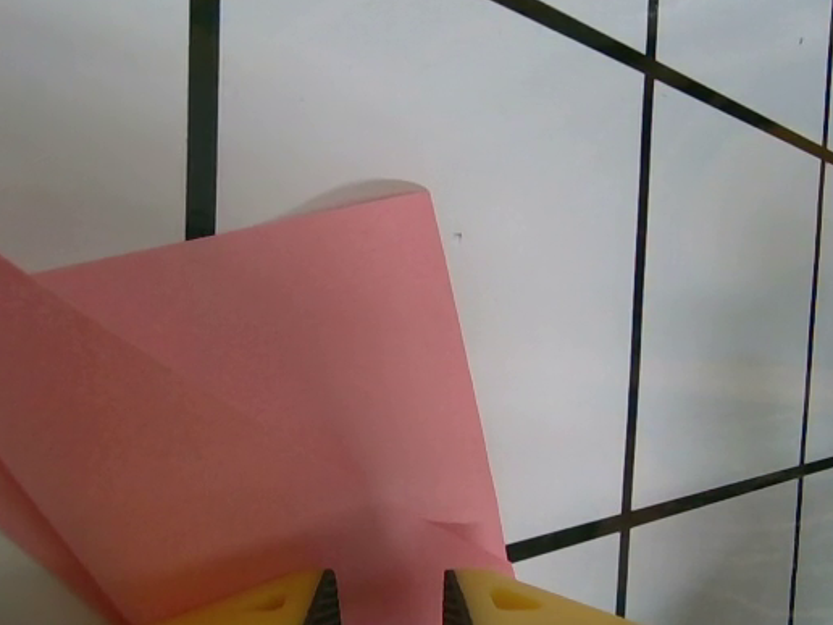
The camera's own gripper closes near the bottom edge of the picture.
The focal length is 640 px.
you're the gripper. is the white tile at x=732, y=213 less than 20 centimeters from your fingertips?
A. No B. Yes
B
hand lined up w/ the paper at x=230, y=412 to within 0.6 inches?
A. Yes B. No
B
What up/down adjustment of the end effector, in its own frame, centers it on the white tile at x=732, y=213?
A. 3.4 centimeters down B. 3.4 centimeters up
B
